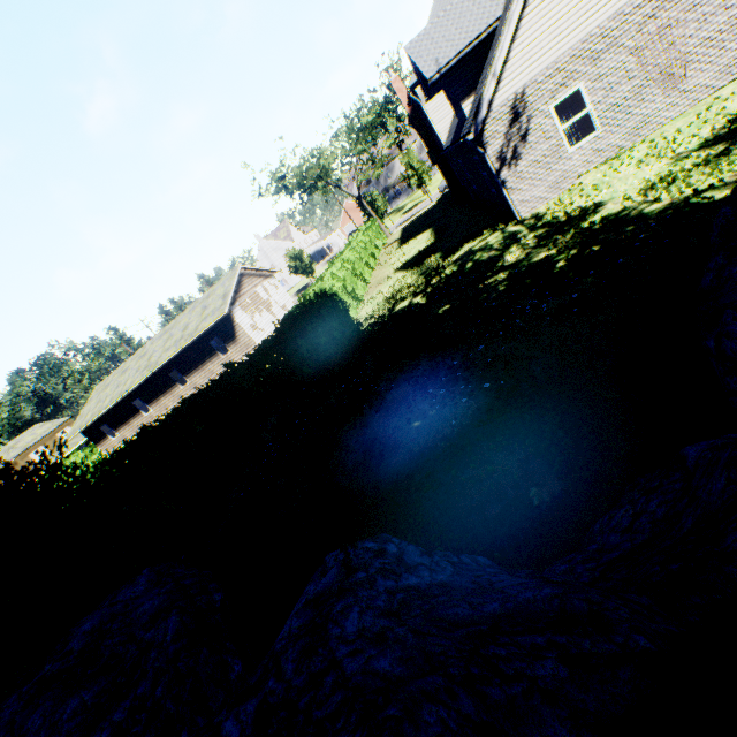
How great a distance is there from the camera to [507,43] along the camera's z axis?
10633 mm

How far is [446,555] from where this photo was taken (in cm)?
320

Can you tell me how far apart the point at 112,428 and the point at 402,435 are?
35.2 m

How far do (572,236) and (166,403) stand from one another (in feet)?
104

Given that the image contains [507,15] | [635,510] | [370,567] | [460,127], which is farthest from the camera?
[460,127]

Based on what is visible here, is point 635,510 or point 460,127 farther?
point 460,127

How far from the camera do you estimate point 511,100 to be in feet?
37.9

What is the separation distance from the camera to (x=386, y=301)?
1659 cm

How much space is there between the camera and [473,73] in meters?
12.5

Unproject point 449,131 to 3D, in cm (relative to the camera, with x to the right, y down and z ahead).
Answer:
(426, -1241, 1933)

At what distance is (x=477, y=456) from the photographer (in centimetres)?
540

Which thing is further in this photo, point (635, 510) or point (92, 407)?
point (92, 407)

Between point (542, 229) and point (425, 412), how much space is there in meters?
7.45

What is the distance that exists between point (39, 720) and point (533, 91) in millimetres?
16266

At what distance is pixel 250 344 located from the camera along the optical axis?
90.5 ft

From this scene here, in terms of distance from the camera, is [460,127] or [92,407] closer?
[460,127]

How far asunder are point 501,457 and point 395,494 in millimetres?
1800

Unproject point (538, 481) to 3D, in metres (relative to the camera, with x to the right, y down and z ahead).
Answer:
(2.05, 1.37, 4.46)

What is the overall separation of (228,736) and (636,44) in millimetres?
16461

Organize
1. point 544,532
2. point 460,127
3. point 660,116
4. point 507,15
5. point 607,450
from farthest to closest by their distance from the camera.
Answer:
point 460,127 → point 660,116 → point 507,15 → point 607,450 → point 544,532

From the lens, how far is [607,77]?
11078 mm

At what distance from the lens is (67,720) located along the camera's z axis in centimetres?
301

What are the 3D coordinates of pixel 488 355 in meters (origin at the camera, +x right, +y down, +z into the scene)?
(2.45, -0.27, 7.49)
